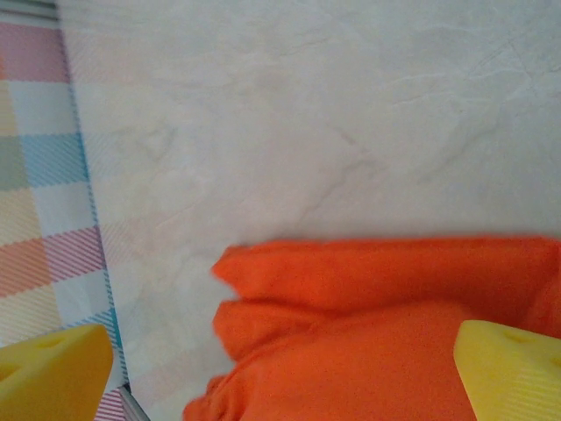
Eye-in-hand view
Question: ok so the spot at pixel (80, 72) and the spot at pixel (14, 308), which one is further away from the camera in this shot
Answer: The spot at pixel (14, 308)

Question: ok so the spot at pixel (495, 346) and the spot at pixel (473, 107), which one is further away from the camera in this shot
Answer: The spot at pixel (473, 107)

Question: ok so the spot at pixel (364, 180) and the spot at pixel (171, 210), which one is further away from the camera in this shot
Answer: The spot at pixel (171, 210)

